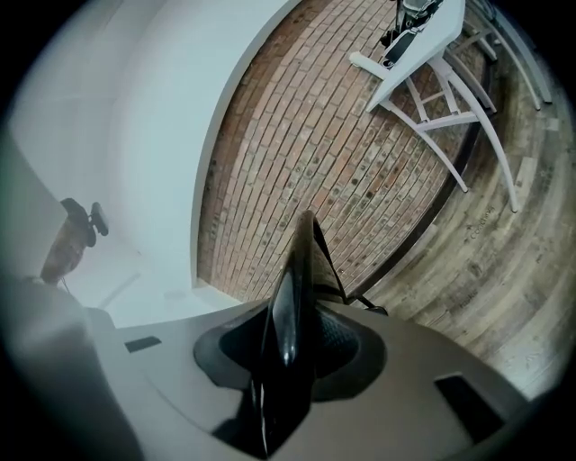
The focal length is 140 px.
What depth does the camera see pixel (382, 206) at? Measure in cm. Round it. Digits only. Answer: 68
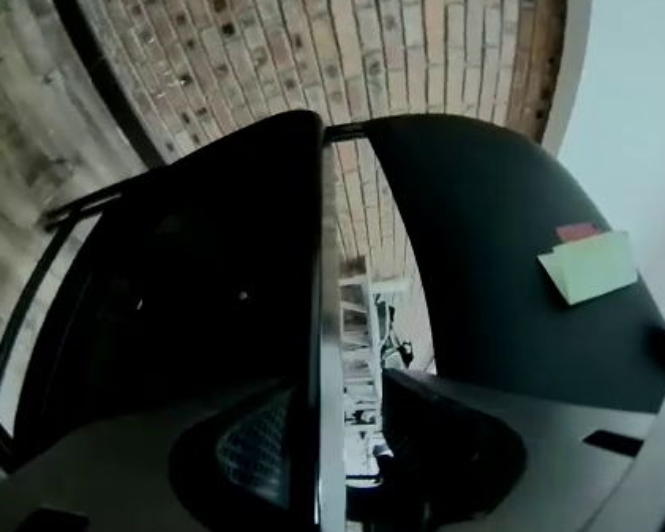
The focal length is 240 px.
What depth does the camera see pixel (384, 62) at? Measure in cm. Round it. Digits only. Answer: 50
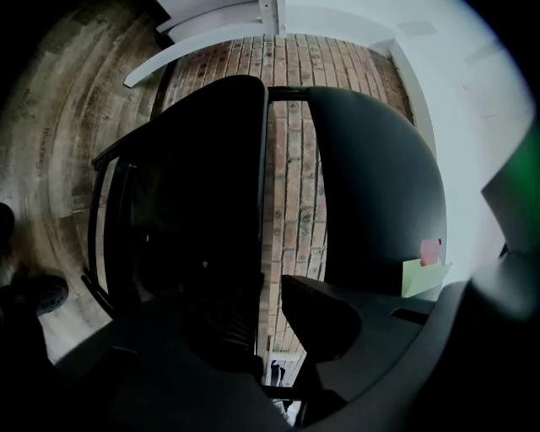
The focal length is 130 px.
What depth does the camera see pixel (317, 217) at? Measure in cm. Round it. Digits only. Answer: 48
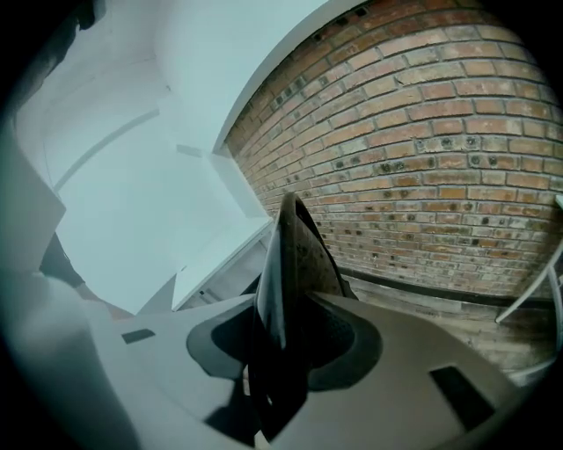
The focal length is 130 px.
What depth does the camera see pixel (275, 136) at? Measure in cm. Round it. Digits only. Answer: 65
